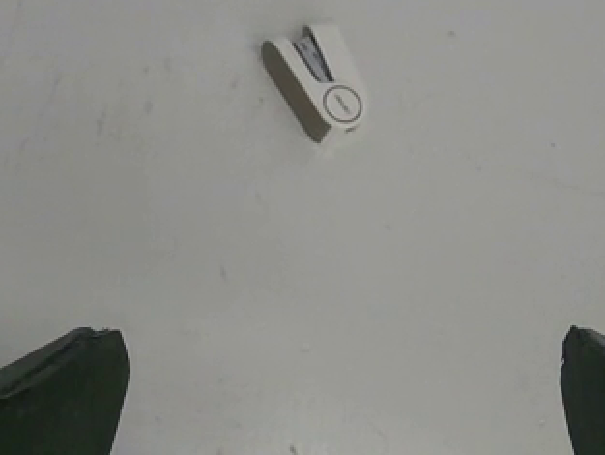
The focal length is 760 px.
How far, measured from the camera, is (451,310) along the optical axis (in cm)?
39.8

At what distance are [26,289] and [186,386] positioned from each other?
86mm

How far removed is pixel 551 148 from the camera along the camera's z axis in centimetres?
44.3

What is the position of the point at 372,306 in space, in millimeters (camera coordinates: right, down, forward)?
(36, 41, 389)

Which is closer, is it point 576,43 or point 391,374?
point 391,374

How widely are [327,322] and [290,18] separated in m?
0.170

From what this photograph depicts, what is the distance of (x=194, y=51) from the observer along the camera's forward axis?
15.89 inches

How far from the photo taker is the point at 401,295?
1.293 feet

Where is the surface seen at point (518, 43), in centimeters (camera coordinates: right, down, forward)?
(13.2, -11.2, 45.9)

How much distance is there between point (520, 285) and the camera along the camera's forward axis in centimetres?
41.3

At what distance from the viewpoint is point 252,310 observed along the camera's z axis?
37.3cm

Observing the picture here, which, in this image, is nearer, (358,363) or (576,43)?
(358,363)

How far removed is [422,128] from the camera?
1.394 feet

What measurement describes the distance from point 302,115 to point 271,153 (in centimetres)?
2.6

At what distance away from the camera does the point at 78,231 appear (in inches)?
14.32

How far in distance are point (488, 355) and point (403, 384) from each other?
0.051m

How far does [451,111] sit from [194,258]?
0.561ft

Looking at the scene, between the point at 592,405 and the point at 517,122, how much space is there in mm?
337

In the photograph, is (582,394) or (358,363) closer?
(582,394)

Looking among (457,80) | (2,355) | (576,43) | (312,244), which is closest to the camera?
(2,355)

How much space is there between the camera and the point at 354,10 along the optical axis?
0.436m

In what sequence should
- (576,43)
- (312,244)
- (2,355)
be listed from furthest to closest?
1. (576,43)
2. (312,244)
3. (2,355)

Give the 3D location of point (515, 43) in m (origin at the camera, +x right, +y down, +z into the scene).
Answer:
(0.130, -0.111, 0.458)
